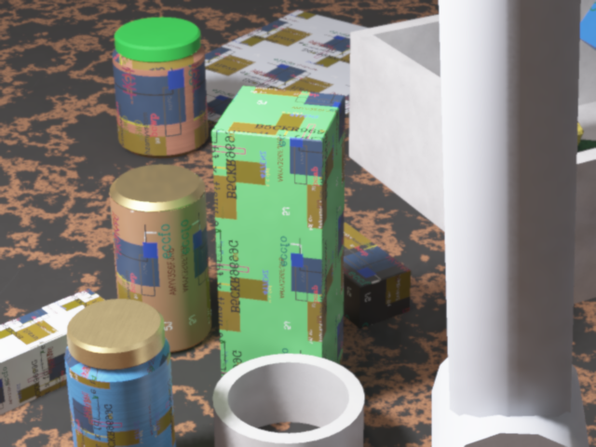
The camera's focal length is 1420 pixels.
Find the distance between the box at column 279, row 224 and the camera. Answer in cm. -> 88.2
Which is closer to the camera if you compare the jar at column 119, row 376 and the can at column 164, row 248? -> jar
How far from the can at column 164, row 248 is the box at column 279, row 224? Answer in cm. -> 11.6
Tell me the distance between the camera and the surface at column 480, row 295. Answer in cm. -> 68.9
Need depth of the surface at column 193, row 88 from the camera. Answer in cm. -> 126.5
what is distance between the surface at column 480, row 295 and the jar at column 119, row 376
Answer in cm. -> 23.1
Give me the depth of the surface at column 352, row 39. Answer in cm. -> 123.2
Could you estimate how far the surface at column 269, row 347 is from the camera? Answer in cm. -> 92.8
